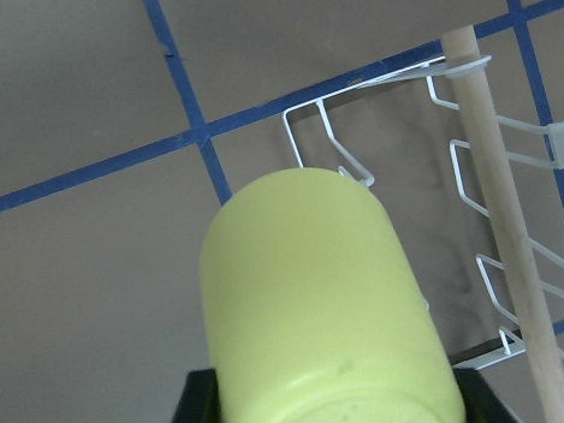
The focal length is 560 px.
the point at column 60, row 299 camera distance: 40 cm.
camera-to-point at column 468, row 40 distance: 22 cm.
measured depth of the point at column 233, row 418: 13 cm.
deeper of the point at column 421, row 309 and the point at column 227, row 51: The point at column 227, row 51.
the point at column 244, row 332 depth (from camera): 14 cm.
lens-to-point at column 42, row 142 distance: 38 cm.
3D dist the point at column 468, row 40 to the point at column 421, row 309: 12 cm.
